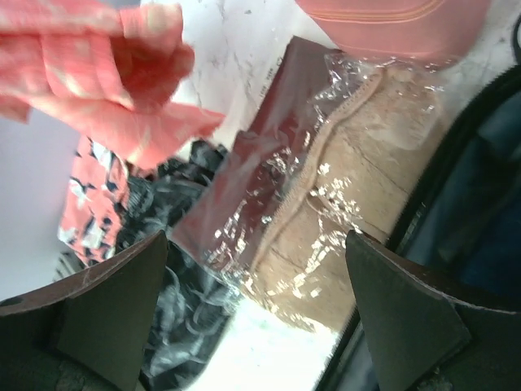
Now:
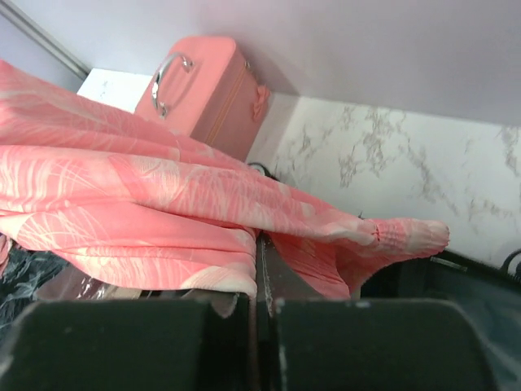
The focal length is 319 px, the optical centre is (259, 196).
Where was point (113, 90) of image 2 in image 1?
out of view
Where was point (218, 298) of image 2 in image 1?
on the gripper
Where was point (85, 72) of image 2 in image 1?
out of view
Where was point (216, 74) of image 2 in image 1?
out of view
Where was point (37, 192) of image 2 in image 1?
out of view
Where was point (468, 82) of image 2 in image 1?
out of view
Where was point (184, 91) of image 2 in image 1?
out of view
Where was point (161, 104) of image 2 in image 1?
out of view
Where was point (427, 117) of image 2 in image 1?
out of view
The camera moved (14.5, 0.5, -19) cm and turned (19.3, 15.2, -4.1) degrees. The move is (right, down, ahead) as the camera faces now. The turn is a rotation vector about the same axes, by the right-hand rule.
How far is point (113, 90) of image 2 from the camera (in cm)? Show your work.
Match in image 1: out of view, so can't triangulate
Estimated depth ~ 75.5 cm
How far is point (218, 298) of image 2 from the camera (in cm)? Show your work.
Match in image 1: it moves with the camera, so can't triangulate
Estimated depth ~ 7.7 cm
